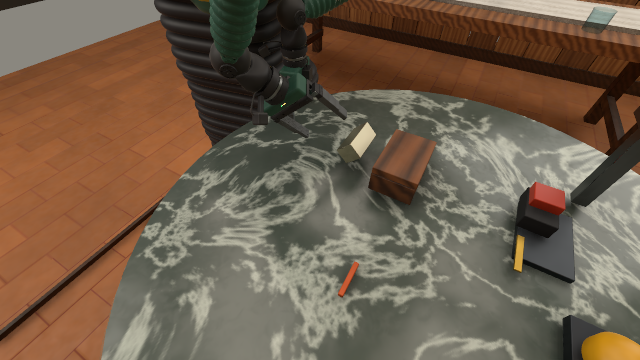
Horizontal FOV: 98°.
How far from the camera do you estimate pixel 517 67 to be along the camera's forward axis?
9.357 ft

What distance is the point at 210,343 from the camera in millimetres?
439

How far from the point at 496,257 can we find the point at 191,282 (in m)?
0.576

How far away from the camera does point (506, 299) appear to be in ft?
1.613

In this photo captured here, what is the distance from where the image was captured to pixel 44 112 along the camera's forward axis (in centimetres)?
223.6

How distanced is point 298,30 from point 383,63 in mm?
2511

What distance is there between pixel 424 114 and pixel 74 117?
262.3 cm

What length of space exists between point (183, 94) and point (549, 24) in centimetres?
261.3

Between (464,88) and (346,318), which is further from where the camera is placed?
(464,88)

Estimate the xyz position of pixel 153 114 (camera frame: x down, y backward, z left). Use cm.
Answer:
(-52.2, -224.1, 132.8)

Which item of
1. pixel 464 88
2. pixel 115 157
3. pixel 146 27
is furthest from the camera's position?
pixel 146 27

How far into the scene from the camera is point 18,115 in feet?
7.230

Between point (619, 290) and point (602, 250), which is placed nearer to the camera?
point (619, 290)

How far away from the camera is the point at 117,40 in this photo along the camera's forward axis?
10.492 feet

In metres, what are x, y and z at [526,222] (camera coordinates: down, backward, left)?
(0.085, -0.561, -0.412)

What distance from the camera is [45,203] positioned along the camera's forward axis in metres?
1.631

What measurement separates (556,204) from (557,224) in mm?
38

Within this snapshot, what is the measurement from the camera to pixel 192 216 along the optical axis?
1.967ft

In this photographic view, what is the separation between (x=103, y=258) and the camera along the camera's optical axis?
140.6cm

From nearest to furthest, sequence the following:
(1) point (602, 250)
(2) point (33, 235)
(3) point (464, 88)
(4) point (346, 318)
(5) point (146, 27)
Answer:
(4) point (346, 318), (1) point (602, 250), (2) point (33, 235), (3) point (464, 88), (5) point (146, 27)

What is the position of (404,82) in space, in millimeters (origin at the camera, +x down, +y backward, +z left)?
(-920, -2651, -797)

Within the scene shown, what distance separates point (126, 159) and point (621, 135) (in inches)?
125.80
